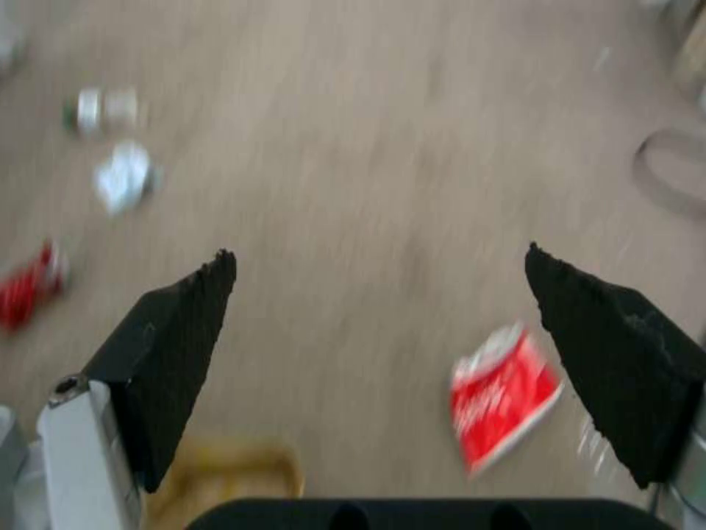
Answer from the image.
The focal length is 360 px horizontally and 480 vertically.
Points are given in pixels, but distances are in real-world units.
Prompt: How long would a straight line from the spot at pixel x=328, y=469 to the spot at pixel x=145, y=215 be? Tell me briefly.
Response: Somewhere around 50.0 centimetres.

Prompt: Assess if the spot at pixel x=432, y=28 is at a larger distance from the camera than the spot at pixel x=535, y=380. (yes/no)
Response: Yes.

Prompt: Could you check which is nearer to the camera, the spot at pixel x=481, y=461 or the spot at pixel x=101, y=23? Tell me briefly.
Response: The spot at pixel x=481, y=461, by the look of it.

Prompt: Does the spot at pixel x=145, y=215 appear deeper in the image than the spot at pixel x=379, y=436? (yes/no)
Response: Yes.

Prompt: Distance, the spot at pixel x=379, y=436 to the spot at pixel x=535, y=380? Tell me briefly.
Response: 21.6 centimetres

Prompt: Give me the depth of the spot at pixel x=328, y=469. Answer in a sentence.
Response: The camera is 45.8 centimetres from the spot at pixel x=328, y=469.

